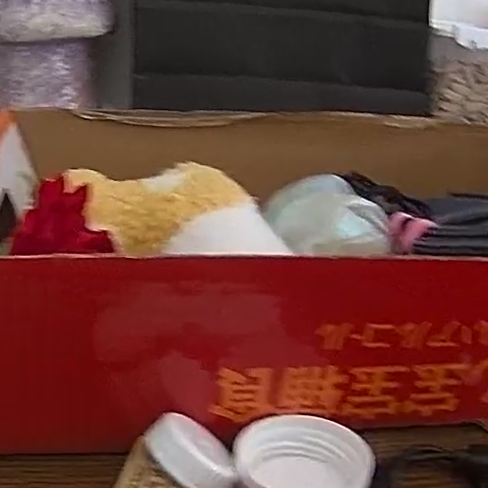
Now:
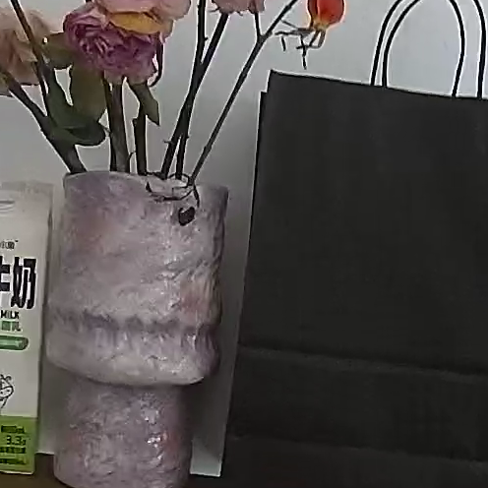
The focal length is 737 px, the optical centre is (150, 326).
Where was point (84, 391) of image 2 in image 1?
[3, 55]
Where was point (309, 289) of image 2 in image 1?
out of view
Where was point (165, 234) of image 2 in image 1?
out of view
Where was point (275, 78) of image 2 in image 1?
out of view
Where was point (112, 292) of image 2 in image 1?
out of view
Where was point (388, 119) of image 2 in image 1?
out of view
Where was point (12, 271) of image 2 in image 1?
out of view
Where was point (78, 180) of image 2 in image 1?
out of view
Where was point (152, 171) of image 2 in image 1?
out of view
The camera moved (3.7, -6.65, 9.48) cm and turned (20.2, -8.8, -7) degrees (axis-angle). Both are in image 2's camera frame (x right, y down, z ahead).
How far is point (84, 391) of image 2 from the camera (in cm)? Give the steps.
Same point in image 1: (3, 55)
Lens distortion: too large to triangulate
Depth by eye: about 54.6 cm
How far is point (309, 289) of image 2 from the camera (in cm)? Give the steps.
Same point in image 1: out of view, so can't triangulate
Depth by eye: about 50.5 cm
